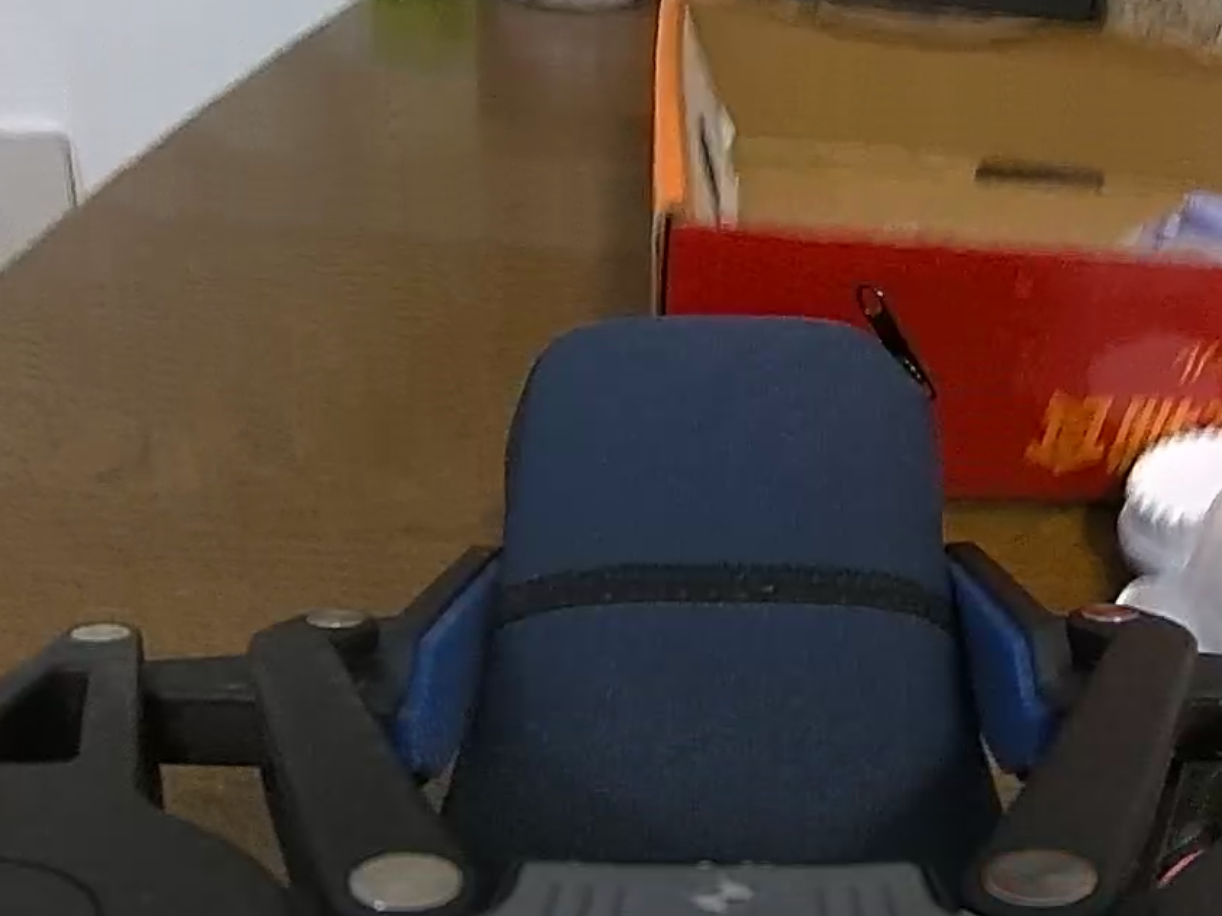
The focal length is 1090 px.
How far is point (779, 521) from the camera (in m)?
0.119
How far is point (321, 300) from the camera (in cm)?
32.9
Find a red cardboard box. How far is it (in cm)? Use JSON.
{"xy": [1171, 345], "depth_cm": 23.5}
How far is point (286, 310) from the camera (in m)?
0.322
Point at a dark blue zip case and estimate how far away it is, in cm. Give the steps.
Position in the image: (722, 490)
Edges: (477, 596), (954, 587)
Size in the image = √((954 − 477)² + (596 − 587)²) = 477 px
True size ≈ 5.4 cm
Depth = focal length × true size / size in the image = 1090 × 5.4 / 477 = 12.3 cm
